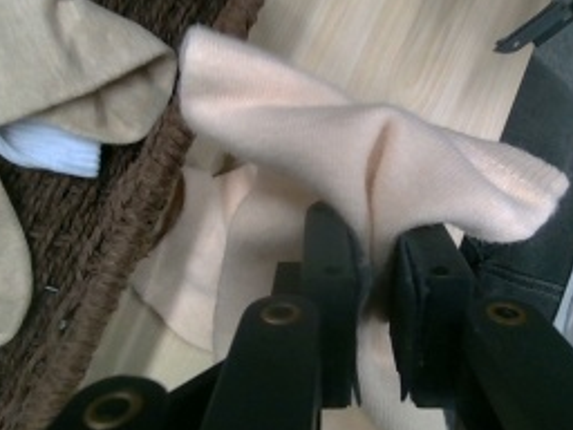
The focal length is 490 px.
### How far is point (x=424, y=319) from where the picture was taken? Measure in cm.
Point (x=424, y=319) sits about 7.6 cm away.

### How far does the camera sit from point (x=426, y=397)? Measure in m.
Close to 0.080 m.

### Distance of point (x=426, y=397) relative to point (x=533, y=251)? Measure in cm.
Somewhere around 35.6 cm.

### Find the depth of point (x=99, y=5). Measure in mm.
It's about 215 mm away.

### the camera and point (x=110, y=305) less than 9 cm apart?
no

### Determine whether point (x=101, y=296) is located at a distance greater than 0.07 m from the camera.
yes

